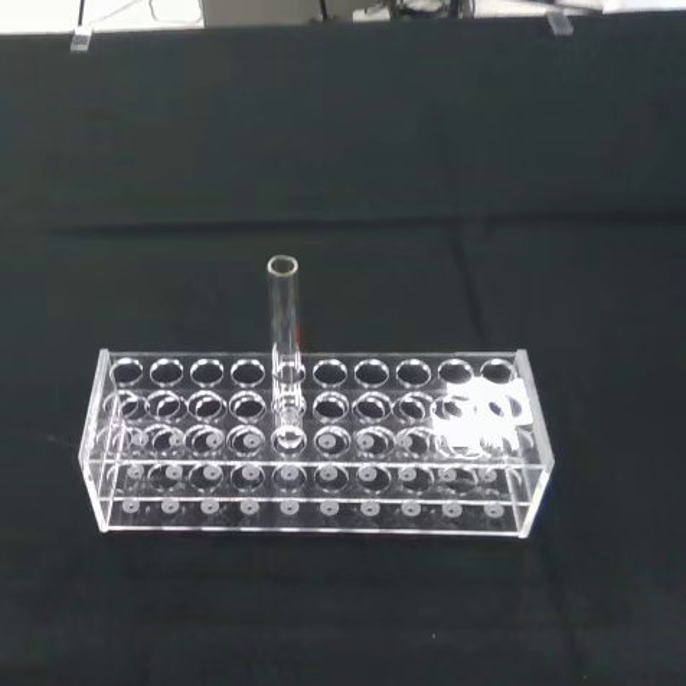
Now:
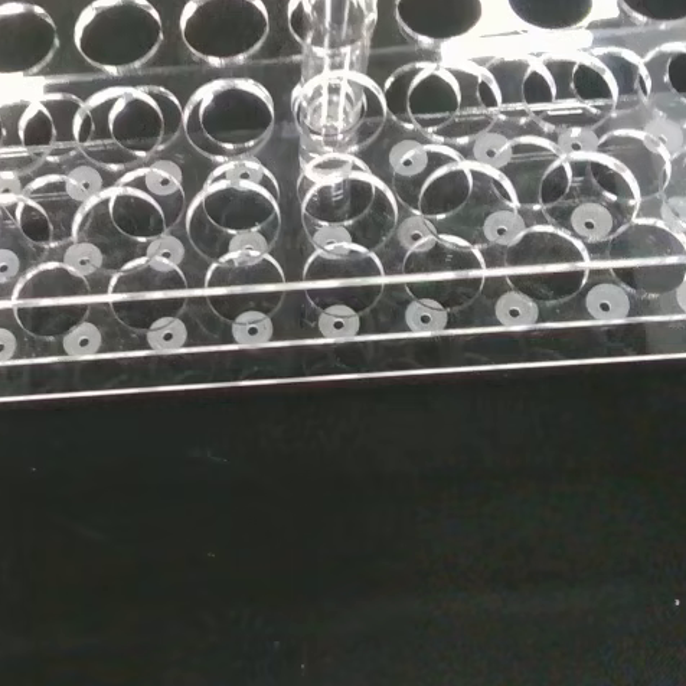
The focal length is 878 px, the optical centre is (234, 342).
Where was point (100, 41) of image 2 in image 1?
[198, 375]
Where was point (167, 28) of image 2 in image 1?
[225, 372]
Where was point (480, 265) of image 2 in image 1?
[343, 472]
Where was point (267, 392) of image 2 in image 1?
[253, 535]
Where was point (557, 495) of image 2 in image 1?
[382, 588]
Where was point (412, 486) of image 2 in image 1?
[317, 580]
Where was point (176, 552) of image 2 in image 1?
[204, 601]
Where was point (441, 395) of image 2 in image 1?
[334, 542]
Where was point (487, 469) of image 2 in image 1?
[352, 575]
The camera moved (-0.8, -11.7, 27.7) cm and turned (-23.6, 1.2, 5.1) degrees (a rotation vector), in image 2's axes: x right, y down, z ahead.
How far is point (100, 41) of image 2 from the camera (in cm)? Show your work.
In image 1: (198, 375)
Lens distortion: small
Without the rotation = (198, 375) rotated by (23.6, -1.2, -5.1) degrees = (162, 2)
Disparity in x = 162 - 100 = 62 px
Pixels from centre = 162 - 234 = -72 px
Depth = (focal length * move right - pixels from centre * move ahead) / disparity = (878 * (-0.8) - (-72) * 27.7) / 62 = (-702.4 - (-1994.4)) / 62 = 1292 / 62 = 20.8 cm
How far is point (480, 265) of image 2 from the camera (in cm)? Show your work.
In image 1: (343, 472)
Lens distortion: small
Without the rotation = (343, 472) rotated by (23.6, -1.2, -5.1) degrees = (322, 95)
Disparity in y = 95 - 265 = -170 px
Pixels from centre = 95 - 342 = -247 px
Depth = (focal length * move down - pixels from centre * move ahead) / disparity = (878 * (-11.7) - (-247) * 27.7) / (-170) = (-10272.6 - (-6841.9)) / (-170) = -3430.7 / (-170) = 20.2 cm
